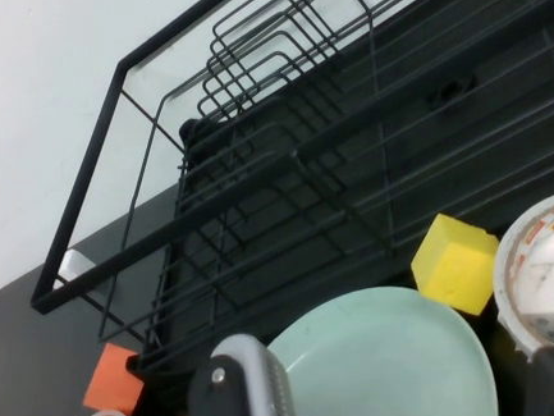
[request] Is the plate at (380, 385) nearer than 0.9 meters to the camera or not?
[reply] Yes.
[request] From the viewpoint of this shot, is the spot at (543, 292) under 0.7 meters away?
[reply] Yes.
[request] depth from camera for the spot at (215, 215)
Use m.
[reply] It's roughly 0.469 meters from the lens.
